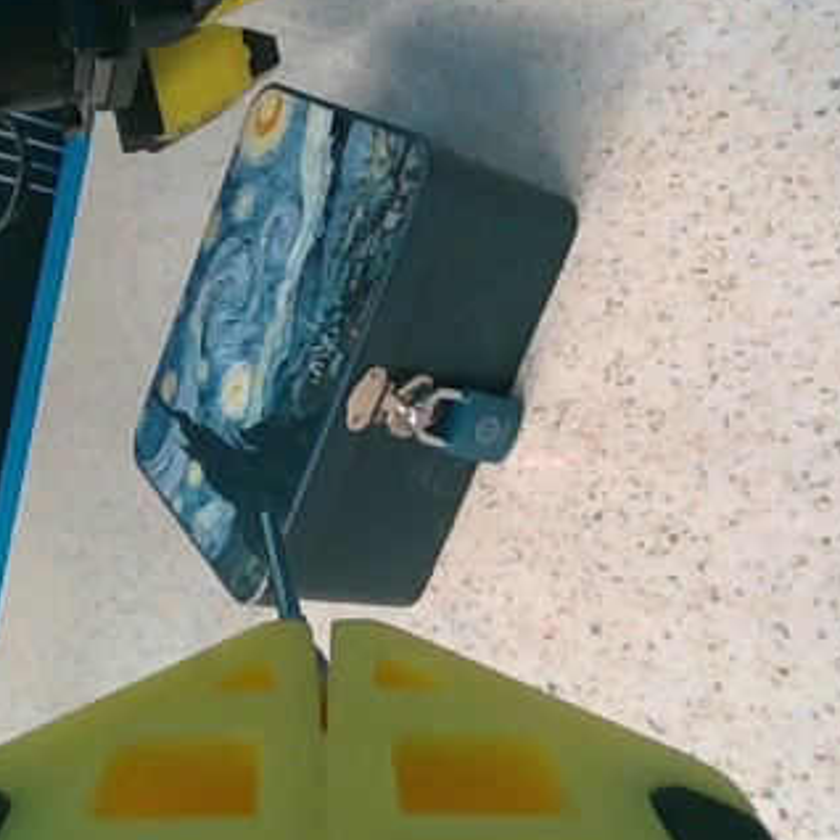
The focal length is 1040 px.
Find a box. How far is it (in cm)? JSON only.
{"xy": [363, 252], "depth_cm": 34.6}
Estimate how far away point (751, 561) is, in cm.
29.0
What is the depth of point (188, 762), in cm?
7.2
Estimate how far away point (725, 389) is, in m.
0.309
